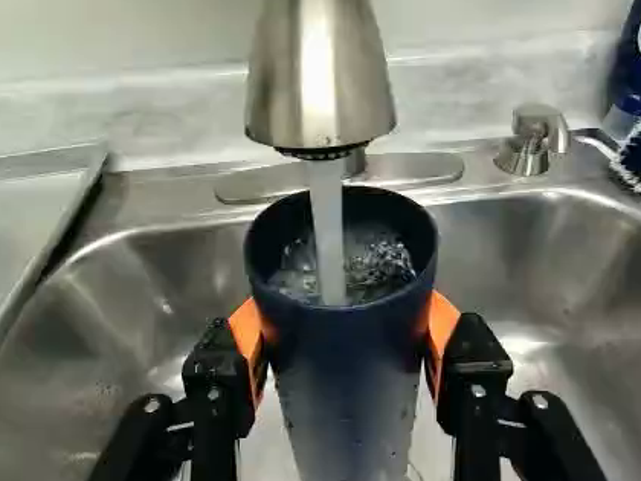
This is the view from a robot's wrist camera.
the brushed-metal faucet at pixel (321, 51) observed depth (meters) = 0.110
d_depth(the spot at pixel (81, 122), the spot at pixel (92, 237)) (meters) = 0.059
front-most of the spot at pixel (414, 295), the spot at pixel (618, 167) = spot at pixel (414, 295)
